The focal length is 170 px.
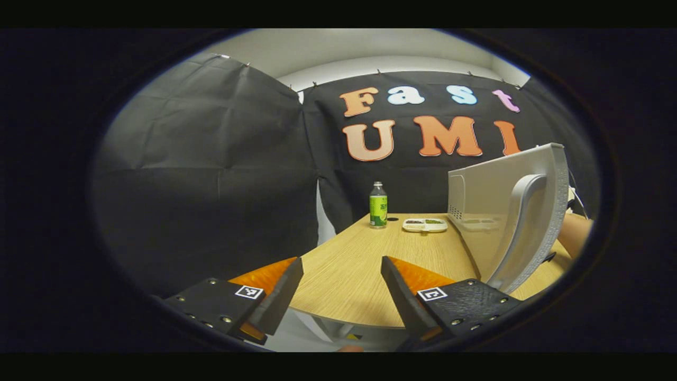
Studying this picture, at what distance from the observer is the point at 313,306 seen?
0.605ft

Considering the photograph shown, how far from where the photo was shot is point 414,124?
0.860 m

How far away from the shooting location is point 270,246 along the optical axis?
2.572ft

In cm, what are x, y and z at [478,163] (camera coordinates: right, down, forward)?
(79.6, -19.8, 70.3)

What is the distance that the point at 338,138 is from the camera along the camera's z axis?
109.9 cm

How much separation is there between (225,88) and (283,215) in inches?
34.93

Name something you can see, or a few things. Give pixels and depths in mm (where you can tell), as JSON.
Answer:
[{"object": "swung-out door", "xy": [508, 211]}, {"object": "table", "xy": [359, 259], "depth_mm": 340}]

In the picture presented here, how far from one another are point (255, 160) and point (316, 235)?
695mm

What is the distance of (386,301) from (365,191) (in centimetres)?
88.4

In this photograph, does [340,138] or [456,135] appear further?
[340,138]

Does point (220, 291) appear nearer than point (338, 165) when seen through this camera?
Yes

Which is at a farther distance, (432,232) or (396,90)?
(396,90)

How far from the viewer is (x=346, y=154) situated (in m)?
1.074

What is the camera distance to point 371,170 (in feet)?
3.292

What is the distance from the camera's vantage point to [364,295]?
0.208 m

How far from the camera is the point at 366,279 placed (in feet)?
0.838

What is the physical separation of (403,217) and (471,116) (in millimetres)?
849

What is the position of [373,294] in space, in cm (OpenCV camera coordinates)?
(5.2, 17.0, 20.7)
